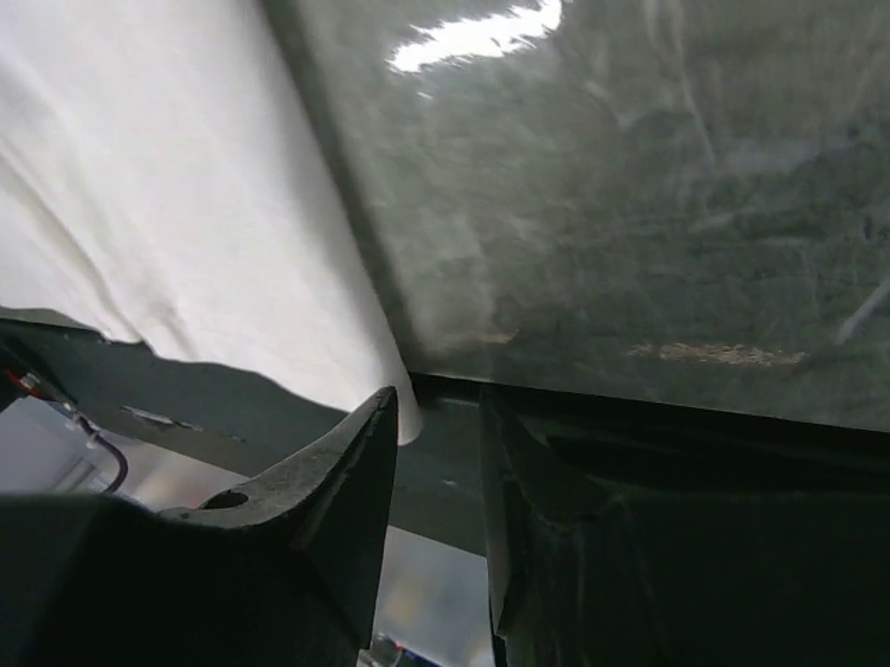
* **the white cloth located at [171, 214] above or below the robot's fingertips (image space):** above
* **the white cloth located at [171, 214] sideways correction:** 74 millimetres left
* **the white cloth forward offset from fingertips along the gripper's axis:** 39 millimetres
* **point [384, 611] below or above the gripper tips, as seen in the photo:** below
